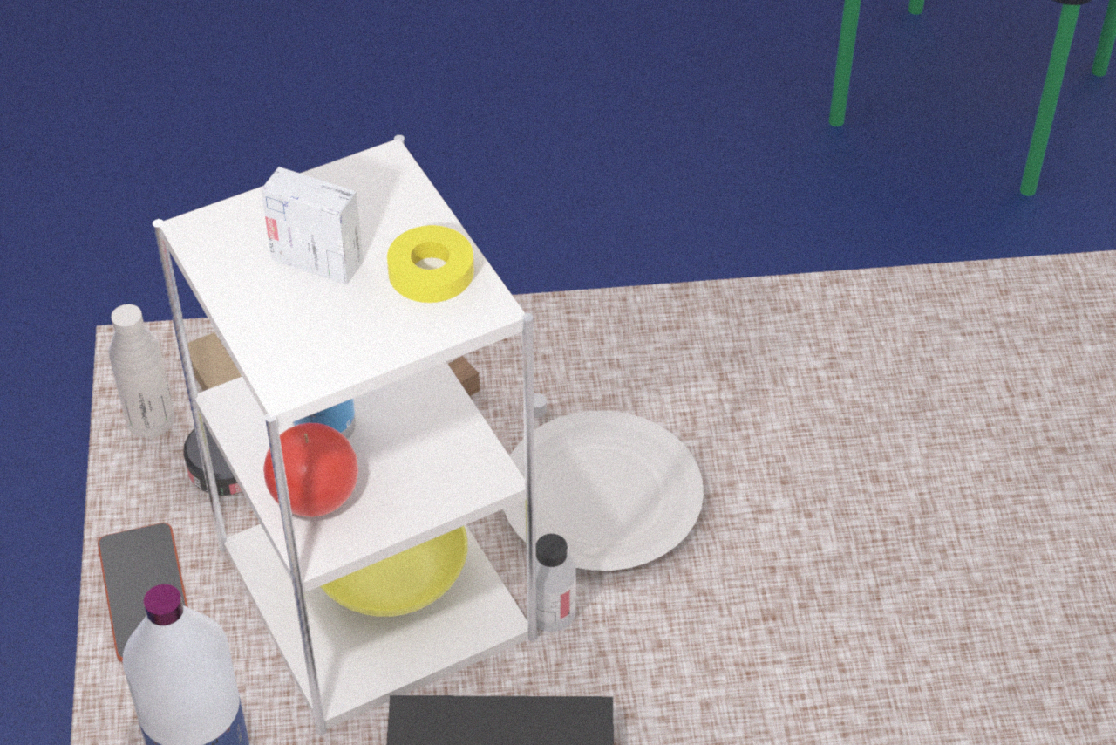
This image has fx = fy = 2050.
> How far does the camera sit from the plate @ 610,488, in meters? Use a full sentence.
The photo places the plate @ 610,488 at a depth of 2.12 meters.
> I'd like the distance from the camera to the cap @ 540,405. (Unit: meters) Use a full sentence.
The camera is separated from the cap @ 540,405 by 2.18 meters.
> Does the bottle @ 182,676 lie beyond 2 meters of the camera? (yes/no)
No.
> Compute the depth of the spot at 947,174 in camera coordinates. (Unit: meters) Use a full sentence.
Measured from the camera, the spot at 947,174 is 3.76 meters away.
